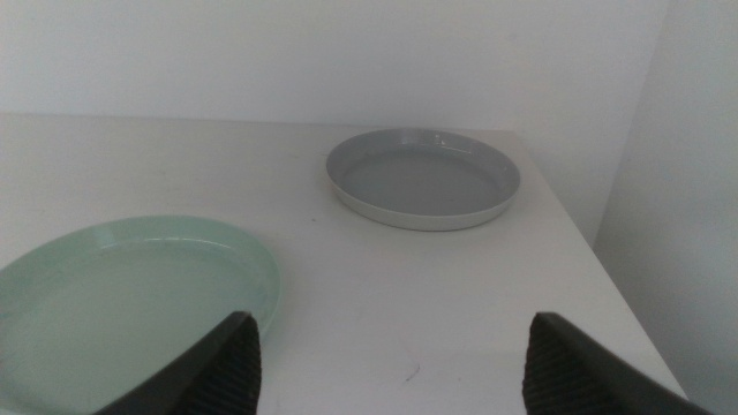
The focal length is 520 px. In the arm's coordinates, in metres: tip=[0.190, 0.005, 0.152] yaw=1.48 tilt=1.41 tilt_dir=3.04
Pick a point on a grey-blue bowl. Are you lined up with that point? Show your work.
Grey-blue bowl: at (421, 178)
Where the gripper would land if lowered straight down: below the picture
Gap right in the picture ≈ 0.051 m
Gap up in the picture ≈ 0.381 m
Picture right, in the arm's axes = (cos(yaw), sin(yaw)) = (cos(1.48), sin(1.48)) = (0.091, 0.996)
Picture up, in the arm's axes = (-sin(yaw), cos(yaw)) = (-0.996, 0.091)
Move = gap right × picture right + gap up × picture up = 0.051 × (0.091, 0.996) + 0.381 × (-0.996, 0.091) = (-0.375, 0.085) m
Target = tip + move = (0.190, 0.005) + (-0.375, 0.085) = (-0.185, 0.090) m
Distance to move = √((-0.375)² + 0.085²) = 0.385 m
Lined up (within 0.02 m)? 0.385 ≥ 0.02, so no
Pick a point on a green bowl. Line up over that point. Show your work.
Green bowl: at (128, 301)
Where the gripper would land if lowered straight down: below the picture
Gap right in the picture ≈ -0.160 m
Gap up in the picture ≈ 0.183 m
Picture right, in the arm's axes = (cos(yaw), sin(yaw)) = (cos(1.48), sin(1.48)) = (0.091, 0.996)
Picture up, in the arm's axes = (-sin(yaw), cos(yaw)) = (-0.996, 0.091)
Move = gap right × picture right + gap up × picture up = -0.160 × (0.091, 0.996) + 0.183 × (-0.996, 0.091) = (-0.197, -0.143) m
Target = tip + move = (0.190, 0.005) + (-0.197, -0.143) = (-0.007, -0.138) m
Distance to move = √((-0.197)² + (-0.143)²) = 0.243 m
Lined up before moving (within 0.02 m)? 0.243 ≥ 0.02, so no
